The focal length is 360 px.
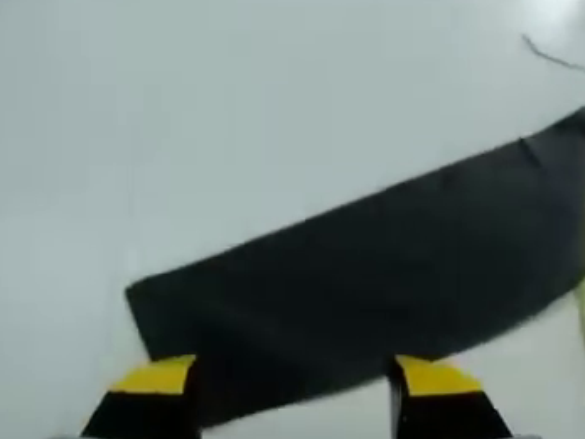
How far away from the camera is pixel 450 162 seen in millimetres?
244

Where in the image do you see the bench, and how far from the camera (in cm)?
(161, 68), 27.3 cm

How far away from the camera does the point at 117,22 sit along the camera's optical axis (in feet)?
1.021

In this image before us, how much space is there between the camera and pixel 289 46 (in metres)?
0.297

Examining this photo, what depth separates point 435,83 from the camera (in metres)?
0.289

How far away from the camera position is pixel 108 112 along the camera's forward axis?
246 millimetres

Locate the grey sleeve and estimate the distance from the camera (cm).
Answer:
(371, 279), 19.5 cm

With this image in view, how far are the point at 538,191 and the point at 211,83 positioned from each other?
0.276m

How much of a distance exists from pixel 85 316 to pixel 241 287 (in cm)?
9.3

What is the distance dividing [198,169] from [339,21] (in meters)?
0.227

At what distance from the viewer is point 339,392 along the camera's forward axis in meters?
0.167

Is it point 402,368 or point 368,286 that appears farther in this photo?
point 368,286

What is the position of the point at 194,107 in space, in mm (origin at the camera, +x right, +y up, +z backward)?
(-73, 84, -252)

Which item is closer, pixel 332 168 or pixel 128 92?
pixel 332 168

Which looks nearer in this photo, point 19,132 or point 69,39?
point 19,132

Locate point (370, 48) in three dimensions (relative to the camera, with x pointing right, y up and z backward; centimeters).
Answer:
(7.4, 16.1, -30.6)

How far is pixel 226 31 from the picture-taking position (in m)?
0.304

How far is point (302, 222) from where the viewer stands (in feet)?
0.690

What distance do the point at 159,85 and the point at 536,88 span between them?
0.388 metres
